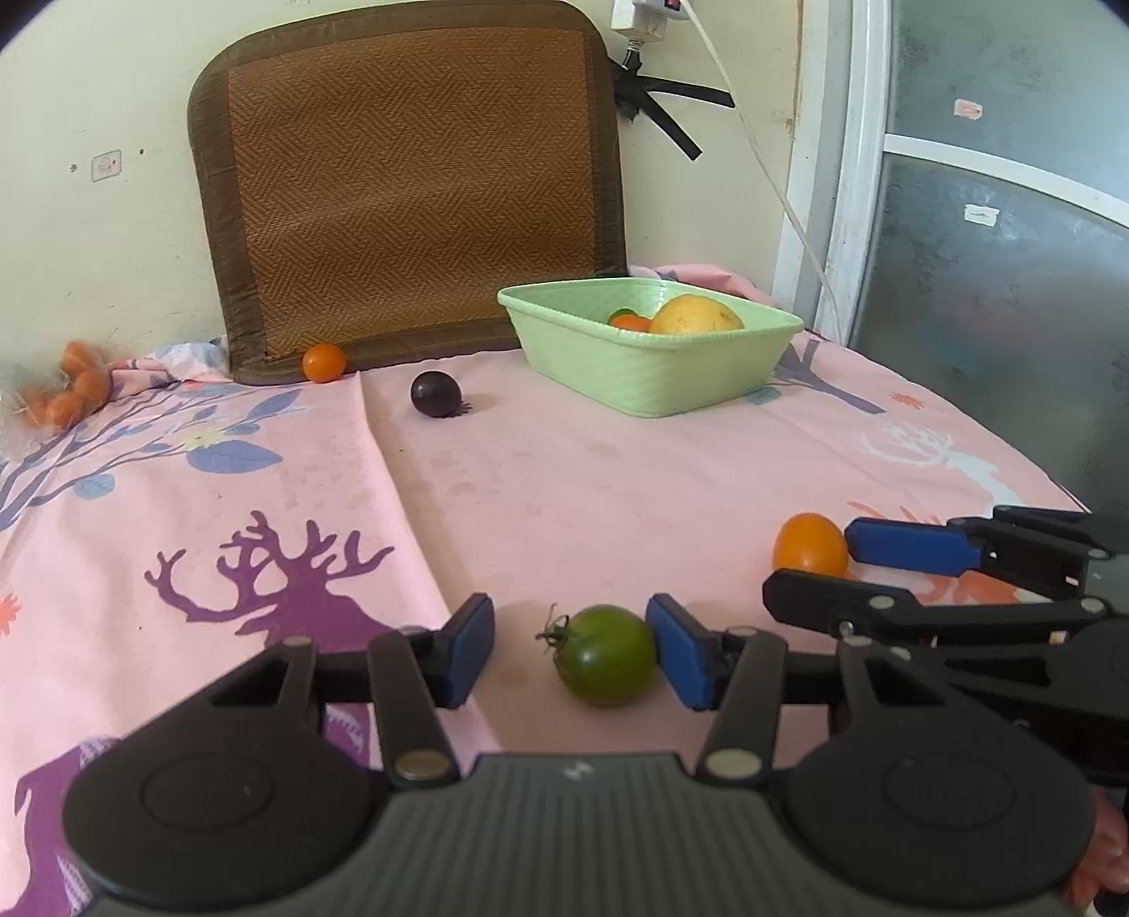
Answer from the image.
Q1. Suppose you trimmed away the left half of the picture. Would most of the small orange tomato at (809, 542) remain?
A1. yes

Q2. Suppose the dark purple fruit at (437, 396) and the small orange tomato at (809, 542) swapped positions. From the camera's view, which side of the dark purple fruit at (437, 396) would the small orange tomato at (809, 542) sit on, right or left?
A2. left

Q3. Which way would a fan aimed from the yellow fruit at (691, 313) at the dark purple fruit at (437, 396) push the air, right or left as seen by the camera?
A3. left

Q4. If a lamp at the camera lit two equally pale objects, which would get more light, the dark purple fruit at (437, 396) or the small orange tomato at (809, 542)?
A4. the small orange tomato

